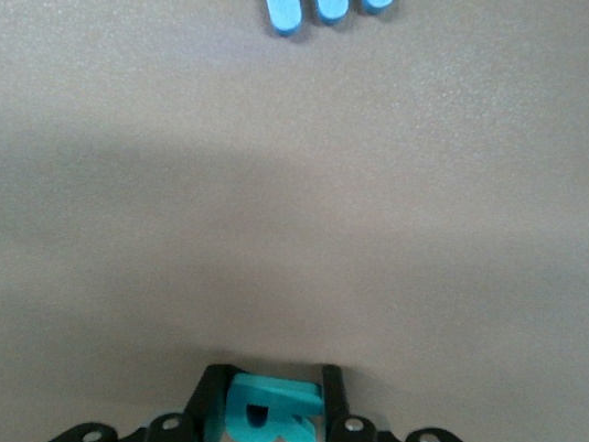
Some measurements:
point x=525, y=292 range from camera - 14.4 cm
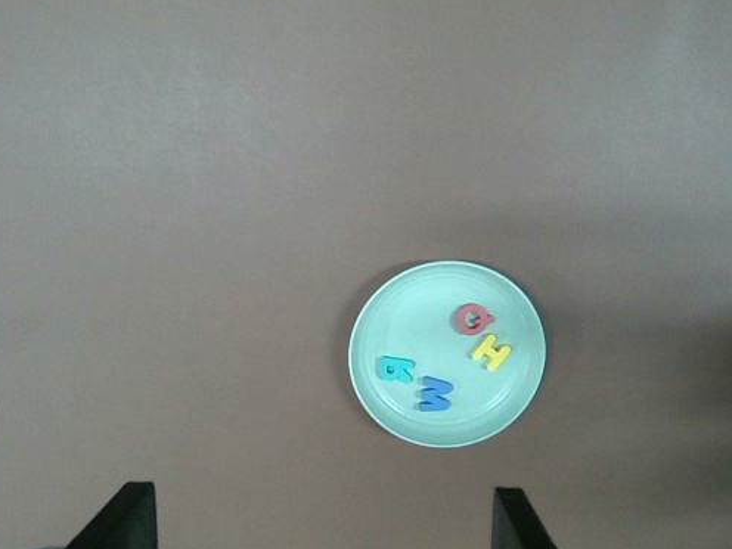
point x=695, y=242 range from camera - 58.8 cm
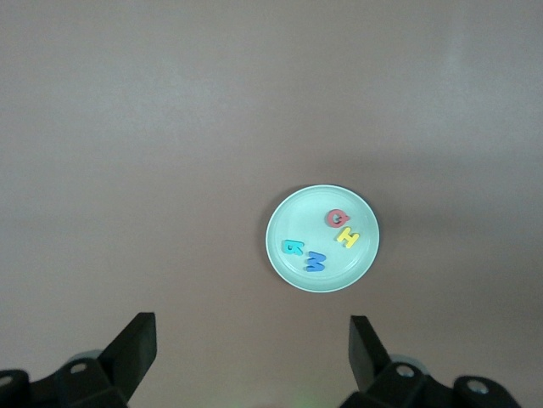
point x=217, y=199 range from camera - 58.8 cm
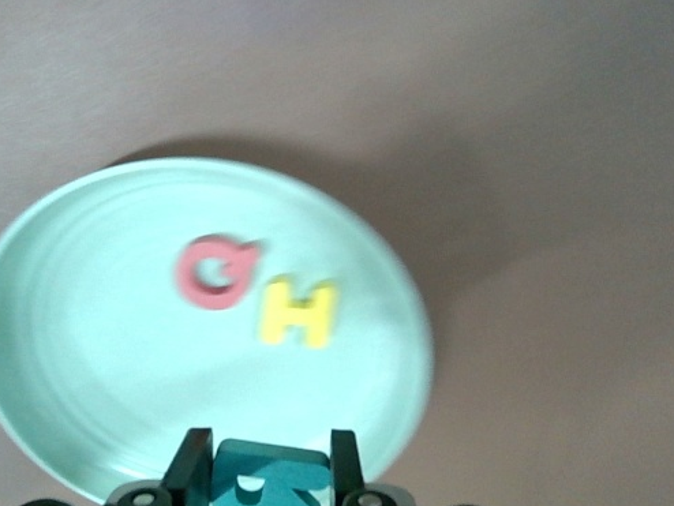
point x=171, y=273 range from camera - 23.2 cm
